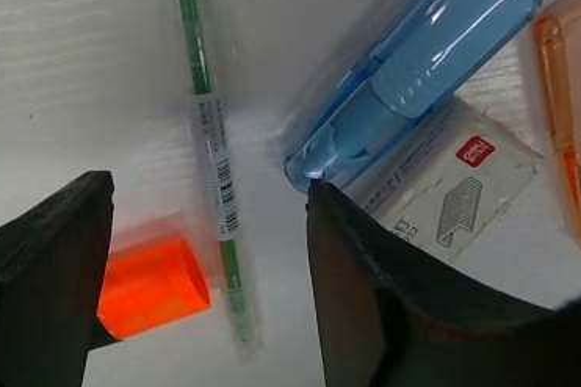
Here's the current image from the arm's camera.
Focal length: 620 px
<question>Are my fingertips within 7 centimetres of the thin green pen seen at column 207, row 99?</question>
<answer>yep</answer>
